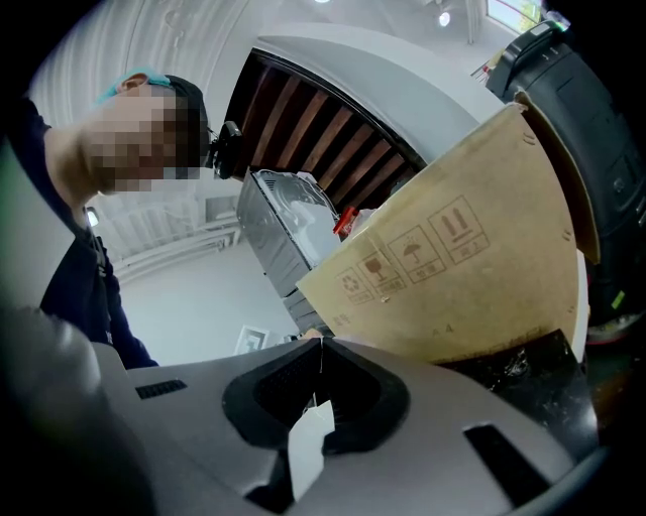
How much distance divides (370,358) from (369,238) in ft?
0.533

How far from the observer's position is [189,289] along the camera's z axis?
1.819 meters

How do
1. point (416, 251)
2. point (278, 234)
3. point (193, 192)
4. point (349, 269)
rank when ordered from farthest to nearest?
1. point (193, 192)
2. point (278, 234)
3. point (349, 269)
4. point (416, 251)

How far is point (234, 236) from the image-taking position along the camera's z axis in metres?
2.303

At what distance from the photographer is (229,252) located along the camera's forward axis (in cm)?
237.9

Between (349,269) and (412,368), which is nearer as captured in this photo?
(412,368)

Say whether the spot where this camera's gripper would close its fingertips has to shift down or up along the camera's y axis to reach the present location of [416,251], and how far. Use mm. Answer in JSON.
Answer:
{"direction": "up", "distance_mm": 65}

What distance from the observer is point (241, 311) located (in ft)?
6.978

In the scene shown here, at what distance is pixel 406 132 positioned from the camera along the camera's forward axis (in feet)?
3.453

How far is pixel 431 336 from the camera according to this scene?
0.207 m

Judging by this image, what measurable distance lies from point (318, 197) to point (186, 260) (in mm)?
2344

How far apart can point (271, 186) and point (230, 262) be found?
1971mm

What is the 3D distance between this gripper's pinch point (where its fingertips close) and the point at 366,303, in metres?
0.178

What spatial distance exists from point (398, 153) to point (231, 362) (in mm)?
2133

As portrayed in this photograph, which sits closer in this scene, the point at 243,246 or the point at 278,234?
the point at 278,234

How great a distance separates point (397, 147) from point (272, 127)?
134.9cm

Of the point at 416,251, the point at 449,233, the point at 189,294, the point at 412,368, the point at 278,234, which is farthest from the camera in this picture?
the point at 189,294

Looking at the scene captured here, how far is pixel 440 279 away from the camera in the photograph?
0.171m

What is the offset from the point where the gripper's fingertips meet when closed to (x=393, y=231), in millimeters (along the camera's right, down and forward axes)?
(97, -91, 78)

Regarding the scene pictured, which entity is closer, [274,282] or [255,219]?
[255,219]

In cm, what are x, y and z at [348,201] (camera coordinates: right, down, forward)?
(37.4, -87.3, 211.8)

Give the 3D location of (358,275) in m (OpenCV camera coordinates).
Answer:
(0.059, 0.025, 0.246)

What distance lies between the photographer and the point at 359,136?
129.7 cm

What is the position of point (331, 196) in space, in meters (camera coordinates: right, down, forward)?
(0.118, -0.906, 2.025)

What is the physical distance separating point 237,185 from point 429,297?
2.091 meters

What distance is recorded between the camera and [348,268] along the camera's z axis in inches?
10.02

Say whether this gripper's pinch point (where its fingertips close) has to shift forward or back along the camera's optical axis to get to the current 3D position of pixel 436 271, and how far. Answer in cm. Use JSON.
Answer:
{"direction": "forward", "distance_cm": 6.4}
